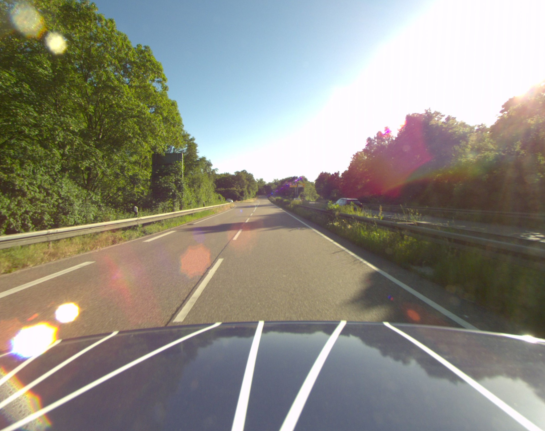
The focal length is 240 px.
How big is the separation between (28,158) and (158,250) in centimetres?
628

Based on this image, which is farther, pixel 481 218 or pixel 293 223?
pixel 481 218

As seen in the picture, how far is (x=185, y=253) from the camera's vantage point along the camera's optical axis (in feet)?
24.7

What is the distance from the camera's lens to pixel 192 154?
2196 inches

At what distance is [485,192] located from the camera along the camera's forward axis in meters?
19.1

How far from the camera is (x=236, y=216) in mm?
21312

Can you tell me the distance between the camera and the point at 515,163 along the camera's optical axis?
17.0 metres

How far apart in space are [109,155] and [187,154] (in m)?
45.9

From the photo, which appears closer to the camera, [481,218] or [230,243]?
[230,243]

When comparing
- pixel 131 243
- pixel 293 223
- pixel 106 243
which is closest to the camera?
pixel 106 243

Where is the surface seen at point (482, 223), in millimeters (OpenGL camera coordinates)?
(13689, -469, -16605)

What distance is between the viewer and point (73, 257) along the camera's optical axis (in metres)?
6.85

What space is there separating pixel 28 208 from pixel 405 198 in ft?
139

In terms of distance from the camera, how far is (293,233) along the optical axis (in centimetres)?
1091

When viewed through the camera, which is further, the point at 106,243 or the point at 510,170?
the point at 510,170

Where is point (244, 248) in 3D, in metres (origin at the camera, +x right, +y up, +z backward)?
(-0.95, -1.08, -8.14)

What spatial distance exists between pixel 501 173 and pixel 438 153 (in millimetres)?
8884

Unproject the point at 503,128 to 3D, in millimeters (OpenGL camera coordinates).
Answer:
(16359, 6188, -17595)

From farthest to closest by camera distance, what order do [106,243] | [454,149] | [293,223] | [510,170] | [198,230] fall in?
1. [454,149]
2. [510,170]
3. [293,223]
4. [198,230]
5. [106,243]

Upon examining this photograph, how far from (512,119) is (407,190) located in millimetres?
24189

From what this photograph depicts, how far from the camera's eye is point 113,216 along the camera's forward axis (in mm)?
10834

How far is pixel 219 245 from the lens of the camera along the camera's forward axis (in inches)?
341

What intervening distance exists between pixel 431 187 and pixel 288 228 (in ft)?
76.8
